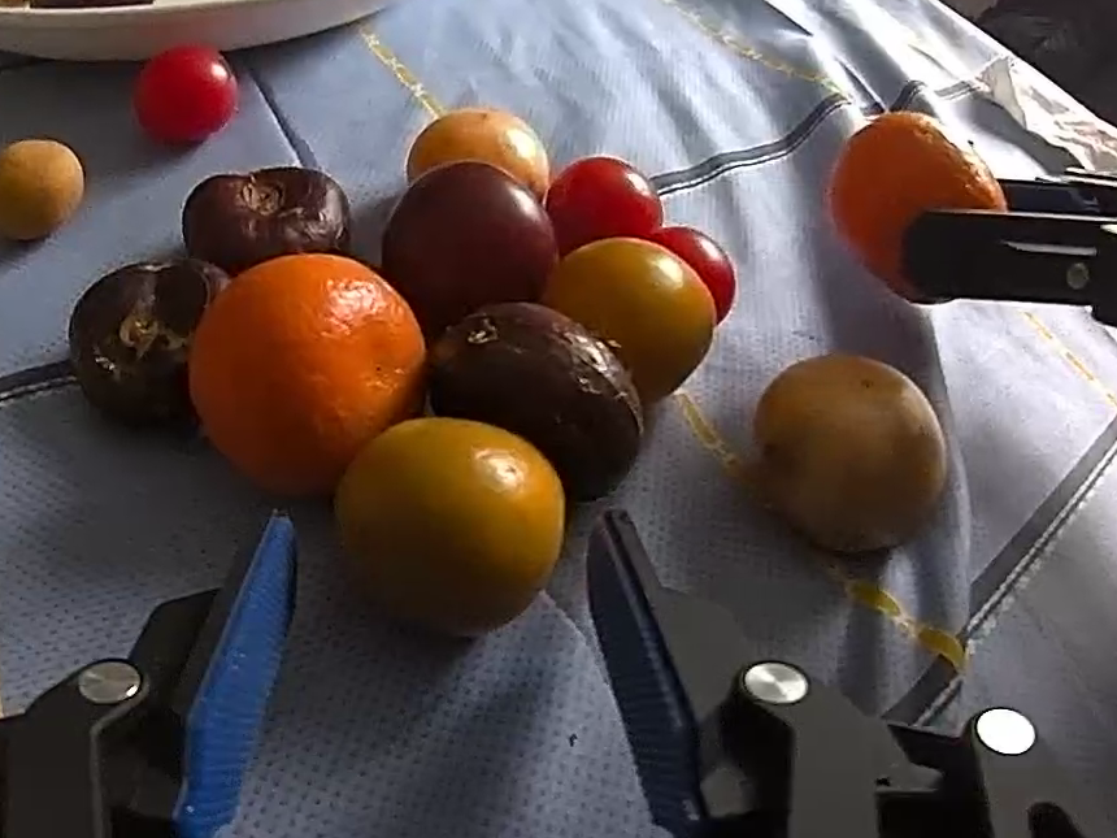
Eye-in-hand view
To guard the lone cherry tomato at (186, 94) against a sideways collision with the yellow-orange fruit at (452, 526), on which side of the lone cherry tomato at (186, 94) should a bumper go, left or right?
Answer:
Right
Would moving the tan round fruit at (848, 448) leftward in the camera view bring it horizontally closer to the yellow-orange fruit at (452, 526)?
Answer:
Yes
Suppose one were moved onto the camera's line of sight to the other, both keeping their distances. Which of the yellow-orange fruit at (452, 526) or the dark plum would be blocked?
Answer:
The dark plum
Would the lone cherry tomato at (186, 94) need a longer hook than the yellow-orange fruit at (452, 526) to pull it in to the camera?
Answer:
Yes
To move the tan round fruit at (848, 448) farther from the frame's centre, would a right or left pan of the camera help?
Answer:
Left
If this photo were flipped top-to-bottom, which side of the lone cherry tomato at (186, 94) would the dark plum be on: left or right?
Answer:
Right
